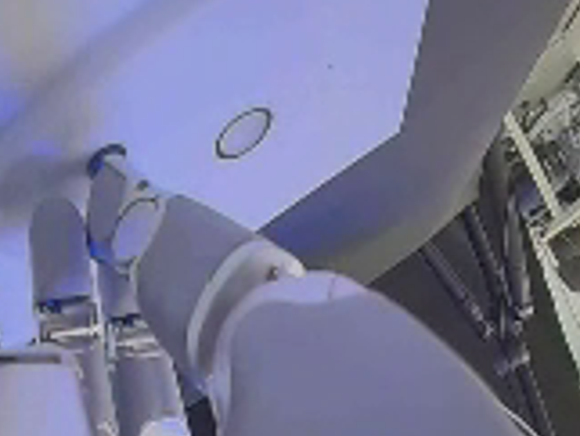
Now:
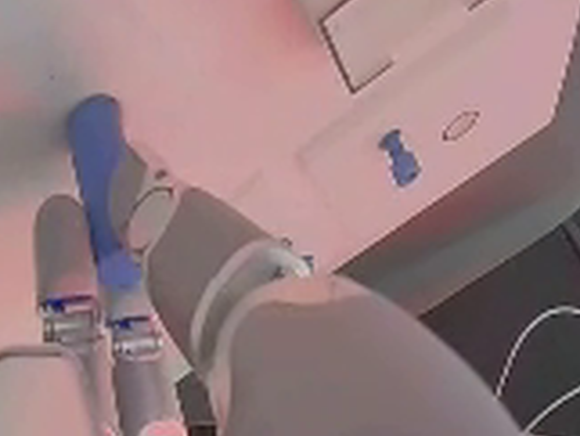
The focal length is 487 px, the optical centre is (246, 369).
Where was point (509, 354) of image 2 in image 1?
hidden
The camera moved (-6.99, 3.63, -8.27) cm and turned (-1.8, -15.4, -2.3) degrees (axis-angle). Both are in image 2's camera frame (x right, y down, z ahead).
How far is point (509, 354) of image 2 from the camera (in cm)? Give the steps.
Same point in image 1: hidden, so can't triangulate
Estimated depth ≈ 69.8 cm
